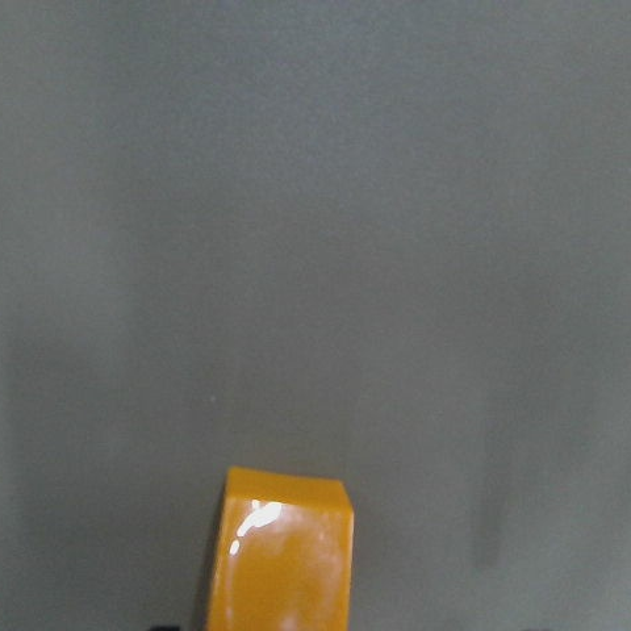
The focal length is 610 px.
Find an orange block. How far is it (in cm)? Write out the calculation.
Pixel: (284, 552)
Edges: (216, 548), (350, 558)
Apparent size = sqrt((350 - 216)^2 + (558 - 548)^2) = 134 px
Physical size: about 3.2 cm
Distance from the camera = focal length * physical size / apparent size = 610 * 3.2 / 134 = 14.6 cm
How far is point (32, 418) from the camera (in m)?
0.158
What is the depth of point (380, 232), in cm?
16.2
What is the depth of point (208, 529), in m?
0.165
